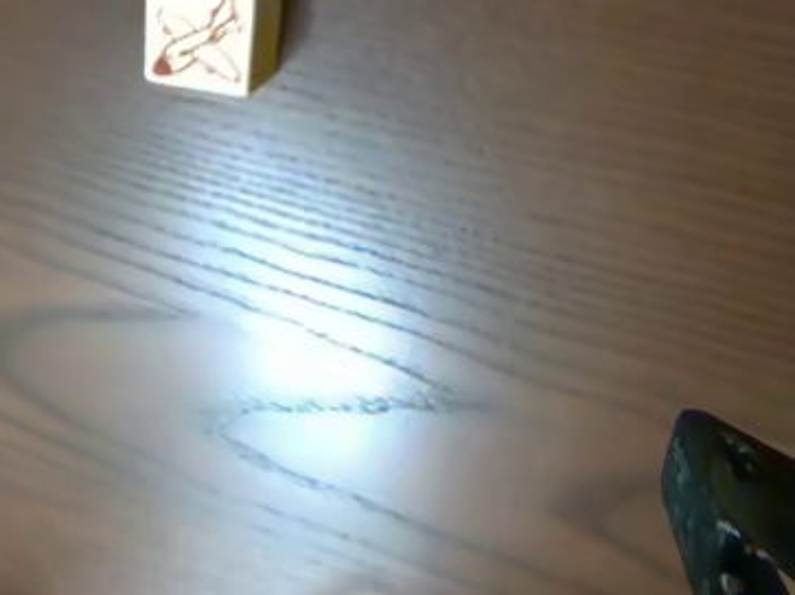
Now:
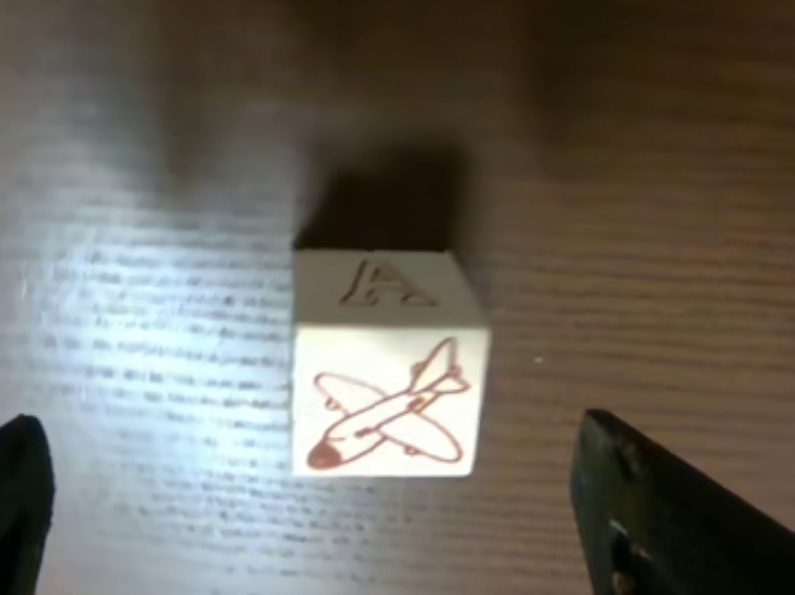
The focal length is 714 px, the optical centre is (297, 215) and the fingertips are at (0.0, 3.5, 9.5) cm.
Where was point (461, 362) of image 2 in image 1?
[238, 10]
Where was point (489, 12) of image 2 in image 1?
out of view
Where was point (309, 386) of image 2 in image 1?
[154, 18]
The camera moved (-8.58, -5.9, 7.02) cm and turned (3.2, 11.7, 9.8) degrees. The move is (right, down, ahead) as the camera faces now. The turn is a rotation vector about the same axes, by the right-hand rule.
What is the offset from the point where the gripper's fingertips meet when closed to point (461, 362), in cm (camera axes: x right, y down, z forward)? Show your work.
In image 1: (238, 10)
Lens distortion: small
Without the rotation = (238, 10) rotated by (-3.2, -11.7, -9.8) degrees = (57, 71)
Disparity in x = 57 − 461 = -404 px
Pixels from centre = 57 − 297 = -240 px
Depth = (focal length × move right − pixels from centre × move ahead) ÷ disparity = (714 × (-8.58) − (-240) × 7.02) ÷ (-404) = (-6126.12 − (-1684.8)) ÷ (-404) = -4441.32 ÷ (-404) = 11.0 cm
Right of the camera = (x − centre x) × depth ÷ focal length = (461 − 297) × 11.0 ÷ 714 = 2.5 cm
Down from the camera = (y − centre y) × depth ÷ focal length = (362 − 215) × 11.0 ÷ 714 = 2.3 cm
Offset = (right, down, depth) − fingertips = (2.5, 2.3, 11.0) − (0.0, 3.5, 9.5) = (2.5, -1.2, 1.5) cm
Is that point where the fingertips would close? no
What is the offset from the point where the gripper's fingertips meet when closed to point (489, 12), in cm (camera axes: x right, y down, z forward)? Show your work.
In image 1: out of view, so can't triangulate
Depth by eye ≈ 12.2 cm
Right of the camera = (x − centre x) × depth ÷ focal length = (489 − 297) × 12.2 ÷ 714 = 3.3 cm
Down from the camera = (y − centre y) × depth ÷ focal length = (12 − 215) × 12.2 ÷ 714 = -3.5 cm
Offset = (right, down, depth) − fingertips = (3.3, -3.5, 12.2) − (0.0, 3.5, 9.5) = (3.3, -7.0, 2.7) cm
Is that point where the fingertips would close? no
